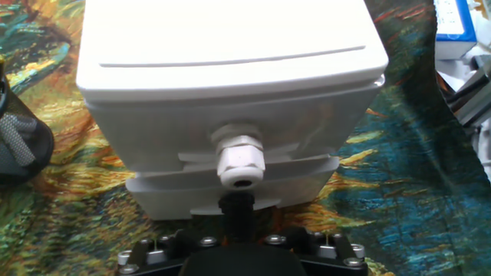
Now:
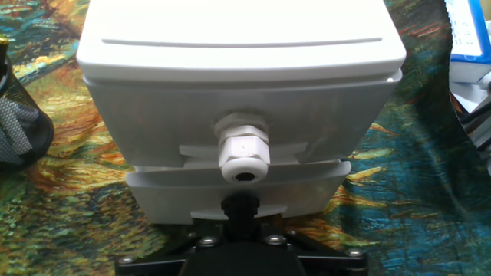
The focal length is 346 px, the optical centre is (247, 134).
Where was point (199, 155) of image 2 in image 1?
[199, 161]
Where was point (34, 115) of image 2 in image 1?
[33, 125]
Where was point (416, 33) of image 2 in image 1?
[402, 15]
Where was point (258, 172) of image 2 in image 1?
[255, 178]
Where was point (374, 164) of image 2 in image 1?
[365, 147]
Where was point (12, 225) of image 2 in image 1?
[22, 234]
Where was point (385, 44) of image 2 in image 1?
[368, 51]
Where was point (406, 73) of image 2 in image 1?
[392, 55]
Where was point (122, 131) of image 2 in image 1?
[124, 146]
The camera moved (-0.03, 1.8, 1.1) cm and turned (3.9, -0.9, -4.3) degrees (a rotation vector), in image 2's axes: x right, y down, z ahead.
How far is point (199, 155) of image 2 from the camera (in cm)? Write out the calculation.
Same point in image 1: (199, 161)
Lens distortion: small
With the camera's turn undone = (199, 161) rotated by (-3.9, 0.9, 4.3) degrees = (201, 181)
Parallax in y = 181 − 155 = 26 px
Pixels from centre = 181 − 134 = 47 px
Depth = (focal length × move down − pixels from centre × move ahead) / parallax = (346 × 1.8 − 47 × 1.1) / 26 = (622.8 − 51.7) / 26 = 571.1 / 26 = 22.0 cm
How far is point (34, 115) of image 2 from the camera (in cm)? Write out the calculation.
Same point in image 1: (33, 125)
Lens distortion: small
With the camera's turn undone = (33, 125) rotated by (-3.9, 0.9, 4.3) degrees = (41, 133)
Parallax in y = 133 − 115 = 18 px
Pixels from centre = 133 − 134 = -1 px
Depth = (focal length × move down − pixels from centre × move ahead) / parallax = (346 × 1.8 − (-1) × 1.1) / 18 = (622.8 − (-1.1)) / 18 = 623.9 / 18 = 34.7 cm
